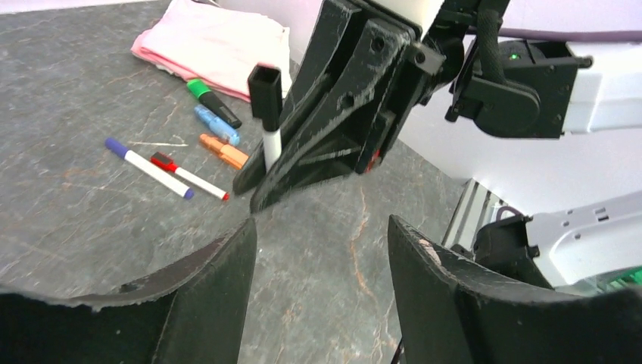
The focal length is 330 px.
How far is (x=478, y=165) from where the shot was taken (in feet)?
2.148

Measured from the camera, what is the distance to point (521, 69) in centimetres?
21.6

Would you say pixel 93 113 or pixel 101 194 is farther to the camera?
pixel 93 113

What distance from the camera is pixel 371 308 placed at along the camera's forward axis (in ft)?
1.299

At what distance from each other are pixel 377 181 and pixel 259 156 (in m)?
0.386

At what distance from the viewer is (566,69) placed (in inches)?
8.30

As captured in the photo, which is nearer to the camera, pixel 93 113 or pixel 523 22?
pixel 93 113

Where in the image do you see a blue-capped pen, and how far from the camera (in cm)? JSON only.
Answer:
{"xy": [146, 168], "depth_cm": 38.8}

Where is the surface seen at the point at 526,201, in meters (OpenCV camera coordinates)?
(0.394, 0.036, 0.640)

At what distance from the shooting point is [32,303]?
39 millimetres

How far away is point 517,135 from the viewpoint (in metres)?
0.239

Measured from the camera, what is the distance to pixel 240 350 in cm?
31.3

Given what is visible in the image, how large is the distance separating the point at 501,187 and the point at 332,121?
1.933ft

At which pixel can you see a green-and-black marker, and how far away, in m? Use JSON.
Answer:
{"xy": [212, 102], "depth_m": 0.495}

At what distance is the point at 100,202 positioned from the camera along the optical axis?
1.144ft

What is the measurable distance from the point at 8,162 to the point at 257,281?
0.287 meters

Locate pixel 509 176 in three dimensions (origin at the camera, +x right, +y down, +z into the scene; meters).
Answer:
(0.357, -0.013, 0.634)

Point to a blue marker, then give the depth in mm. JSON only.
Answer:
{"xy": [215, 125], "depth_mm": 462}

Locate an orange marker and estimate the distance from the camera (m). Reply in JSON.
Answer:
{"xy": [222, 150], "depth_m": 0.445}

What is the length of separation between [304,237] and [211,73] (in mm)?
306

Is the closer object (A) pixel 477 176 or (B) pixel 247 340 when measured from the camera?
(B) pixel 247 340

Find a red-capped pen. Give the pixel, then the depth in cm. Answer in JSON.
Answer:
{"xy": [189, 176], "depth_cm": 40.3}
